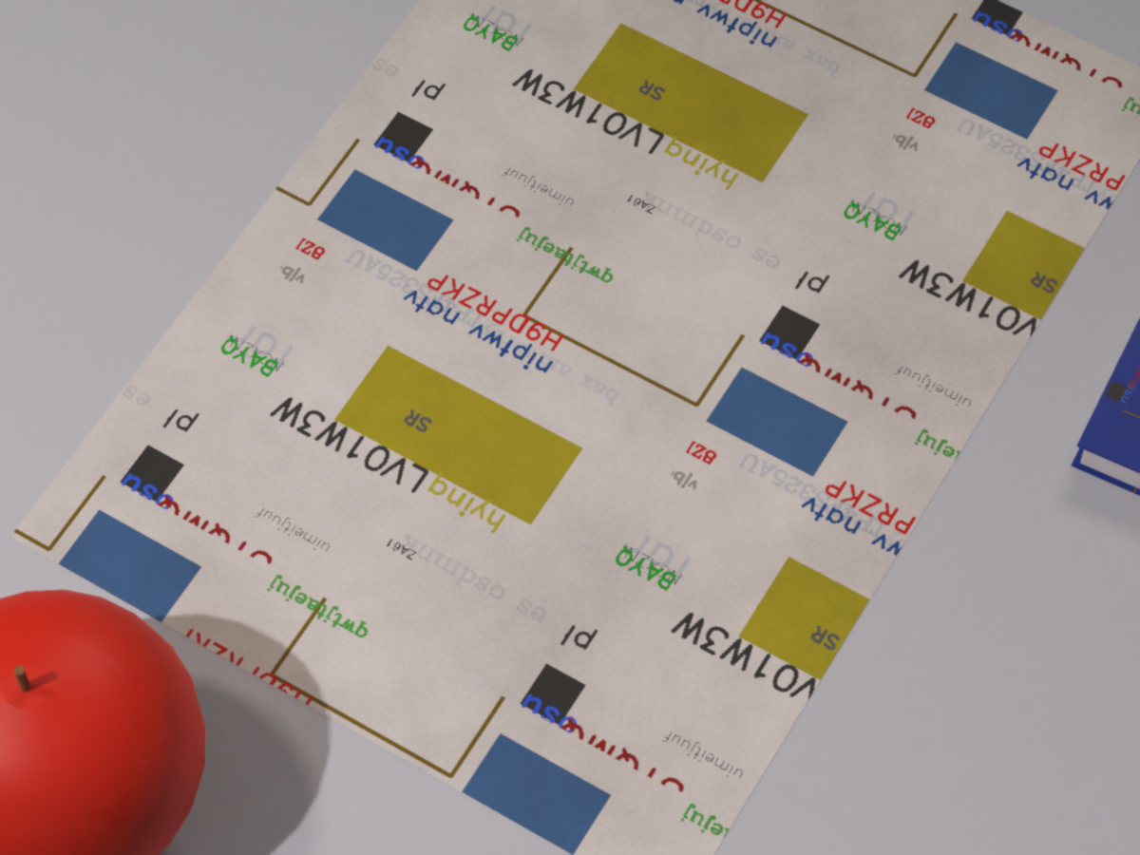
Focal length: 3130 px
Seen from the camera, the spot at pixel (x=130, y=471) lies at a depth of 0.861 m.
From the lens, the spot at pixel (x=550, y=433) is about 0.866 m away.
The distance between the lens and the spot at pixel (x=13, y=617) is 0.767 m.
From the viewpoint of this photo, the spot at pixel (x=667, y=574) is 0.845 m away.
